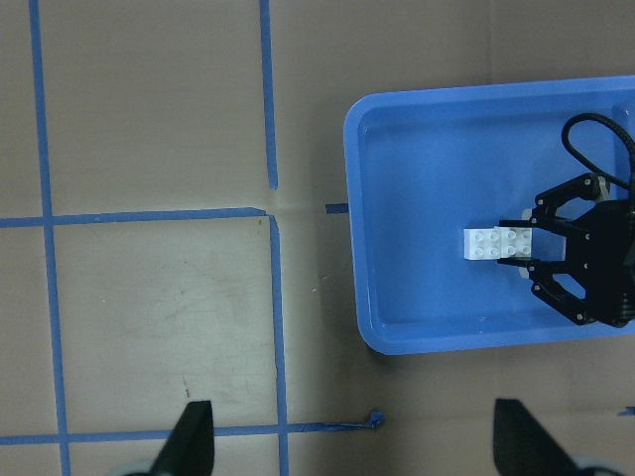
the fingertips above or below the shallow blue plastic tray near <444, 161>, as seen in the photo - below
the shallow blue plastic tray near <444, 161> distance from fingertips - 38.3 cm
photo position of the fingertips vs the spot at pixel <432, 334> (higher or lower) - lower
